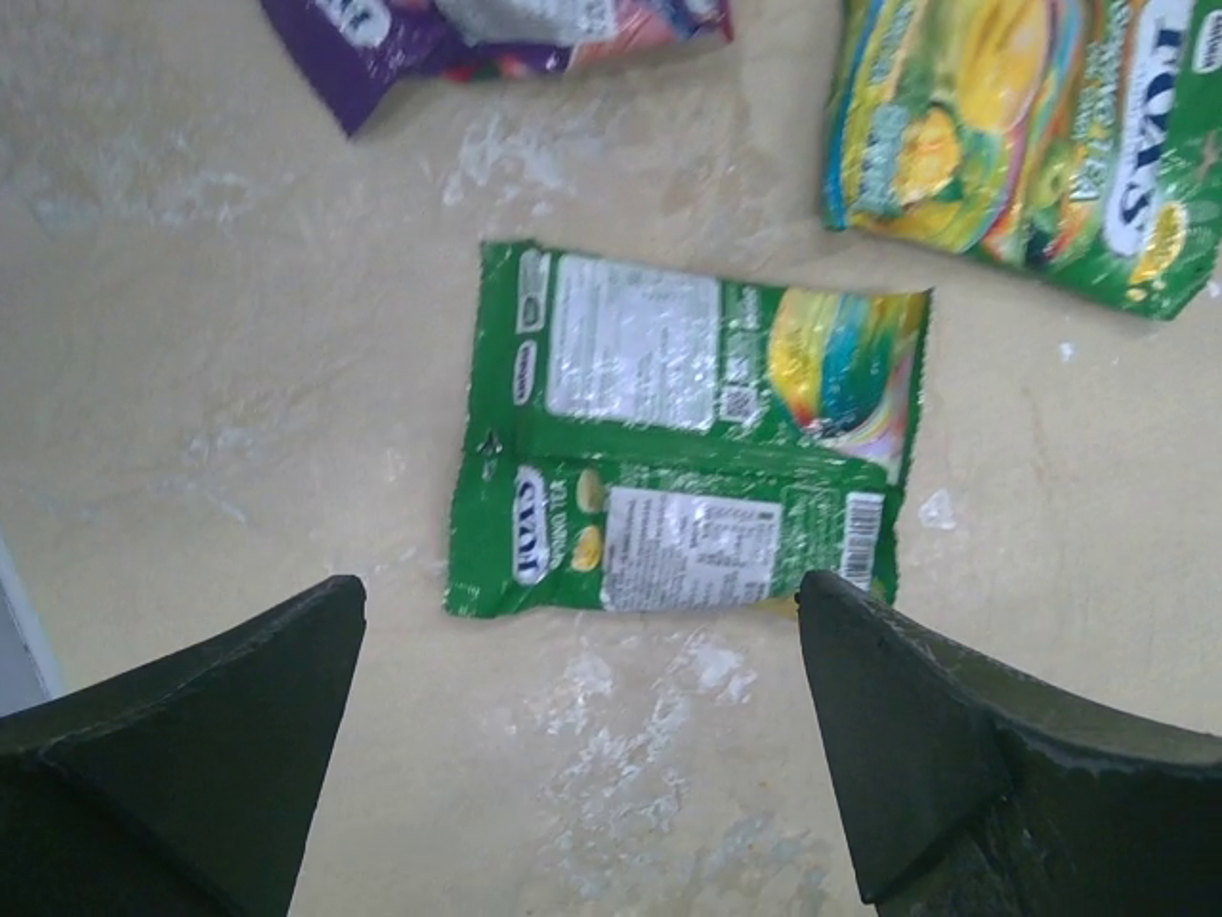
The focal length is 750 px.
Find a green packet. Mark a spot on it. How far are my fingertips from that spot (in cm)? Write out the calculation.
Where the fingertips would meet: pixel (579, 590), depth ≈ 14.8 cm
Green packet: pixel (690, 440), depth ≈ 25.4 cm
Forward = object depth - fingertip depth = 25.4 - 14.8 = 10.6 cm
Right of the fingertips ≈ 3.2 cm
Down from the fingertips ≈ -3.3 cm
Straight-line distance = √(forward² + right² + down²) = √(10.6² + 3.2² + (-3.3)²) = 11.6 cm
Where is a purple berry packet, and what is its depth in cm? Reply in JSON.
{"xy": [354, 48], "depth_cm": 24.1}
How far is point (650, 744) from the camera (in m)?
0.30
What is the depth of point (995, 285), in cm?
29.6
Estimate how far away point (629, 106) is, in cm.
27.3
